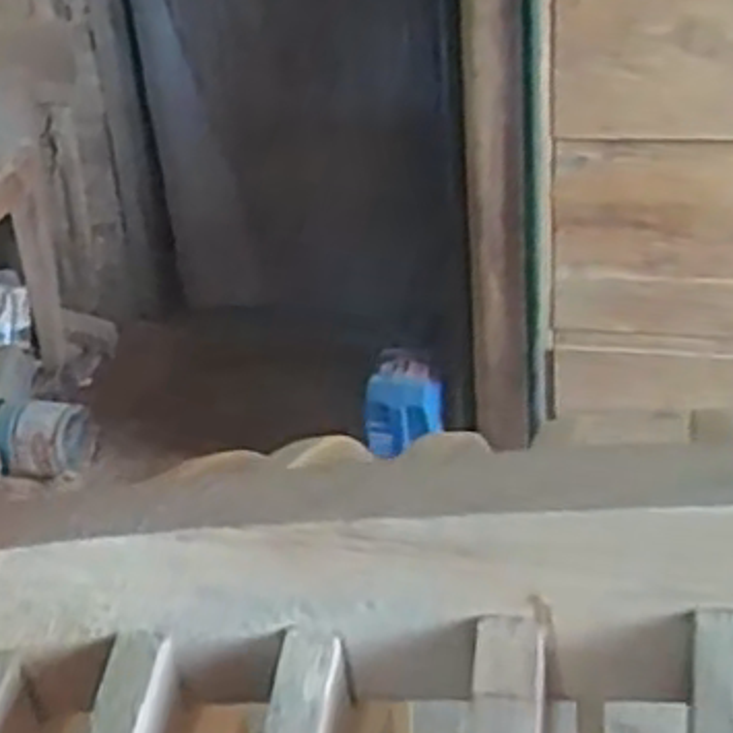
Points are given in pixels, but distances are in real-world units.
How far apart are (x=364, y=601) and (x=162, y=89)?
154.7 cm

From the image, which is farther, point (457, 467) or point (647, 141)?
point (647, 141)

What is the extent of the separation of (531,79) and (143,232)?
0.94 meters

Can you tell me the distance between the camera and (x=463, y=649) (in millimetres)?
442

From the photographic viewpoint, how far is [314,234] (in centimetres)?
197.5

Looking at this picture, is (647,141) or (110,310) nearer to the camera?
(647,141)

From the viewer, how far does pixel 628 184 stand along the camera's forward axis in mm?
1255

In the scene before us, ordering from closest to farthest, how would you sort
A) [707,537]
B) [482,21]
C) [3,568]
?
[707,537] → [3,568] → [482,21]

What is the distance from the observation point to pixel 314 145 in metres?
1.87

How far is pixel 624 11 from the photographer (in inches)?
45.06

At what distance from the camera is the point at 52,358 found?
75.56 inches

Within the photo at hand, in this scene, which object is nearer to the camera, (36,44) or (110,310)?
(36,44)

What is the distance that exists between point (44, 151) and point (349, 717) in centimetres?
147.9

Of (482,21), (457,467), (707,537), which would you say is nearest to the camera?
(707,537)

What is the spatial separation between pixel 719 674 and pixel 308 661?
146mm

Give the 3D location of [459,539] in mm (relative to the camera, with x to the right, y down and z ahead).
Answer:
(32, 59, 413)

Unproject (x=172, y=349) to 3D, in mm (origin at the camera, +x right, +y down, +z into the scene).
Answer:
(-348, -30, 2071)

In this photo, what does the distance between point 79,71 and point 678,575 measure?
1599mm

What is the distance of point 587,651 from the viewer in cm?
42.8

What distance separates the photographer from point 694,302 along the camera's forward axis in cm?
130.9

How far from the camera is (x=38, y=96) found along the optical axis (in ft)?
5.71

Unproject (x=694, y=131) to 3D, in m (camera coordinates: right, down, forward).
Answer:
(0.335, -0.242, 1.205)

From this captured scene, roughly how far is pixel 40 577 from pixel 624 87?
902mm
